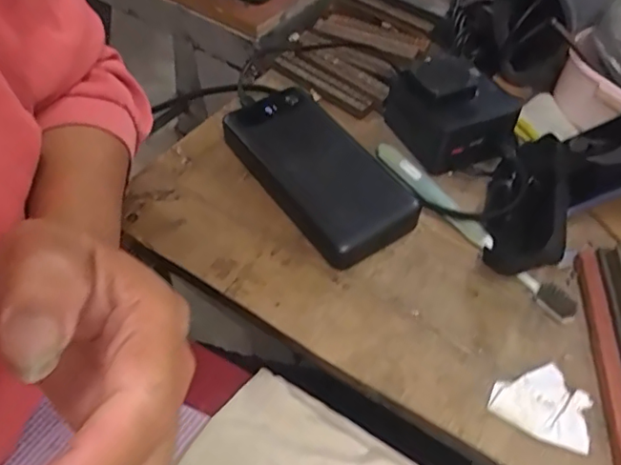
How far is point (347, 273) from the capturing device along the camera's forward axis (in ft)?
1.24

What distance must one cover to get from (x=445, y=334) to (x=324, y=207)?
0.373 feet

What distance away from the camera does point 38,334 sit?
0.469 ft

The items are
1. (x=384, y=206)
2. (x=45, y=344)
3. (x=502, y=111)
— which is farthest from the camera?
(x=502, y=111)

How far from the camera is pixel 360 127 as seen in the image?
477 millimetres

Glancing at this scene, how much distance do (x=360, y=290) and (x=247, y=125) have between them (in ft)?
0.51

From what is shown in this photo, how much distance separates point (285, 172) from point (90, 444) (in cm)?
28.7

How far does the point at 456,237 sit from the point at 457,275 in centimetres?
3.5

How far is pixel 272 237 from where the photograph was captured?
15.52 inches

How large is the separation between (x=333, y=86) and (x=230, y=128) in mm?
109

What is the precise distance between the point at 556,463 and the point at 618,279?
121 millimetres

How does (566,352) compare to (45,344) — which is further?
(566,352)

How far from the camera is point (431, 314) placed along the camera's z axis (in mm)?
358

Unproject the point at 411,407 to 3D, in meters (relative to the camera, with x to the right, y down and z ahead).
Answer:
(0.058, 0.100, 0.323)

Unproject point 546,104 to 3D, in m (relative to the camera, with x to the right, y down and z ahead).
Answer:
(0.195, -0.106, 0.469)

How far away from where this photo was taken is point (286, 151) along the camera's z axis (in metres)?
0.41

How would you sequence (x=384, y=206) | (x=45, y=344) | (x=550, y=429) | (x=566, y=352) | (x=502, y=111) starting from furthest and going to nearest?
(x=502, y=111) → (x=384, y=206) → (x=566, y=352) → (x=550, y=429) → (x=45, y=344)

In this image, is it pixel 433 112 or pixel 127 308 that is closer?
pixel 127 308

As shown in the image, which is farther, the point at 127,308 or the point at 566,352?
the point at 566,352

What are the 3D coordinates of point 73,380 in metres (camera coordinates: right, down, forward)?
(-0.085, 0.053, 0.205)

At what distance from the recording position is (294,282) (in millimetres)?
373

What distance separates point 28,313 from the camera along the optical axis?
144 millimetres

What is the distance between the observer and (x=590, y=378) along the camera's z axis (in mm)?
333
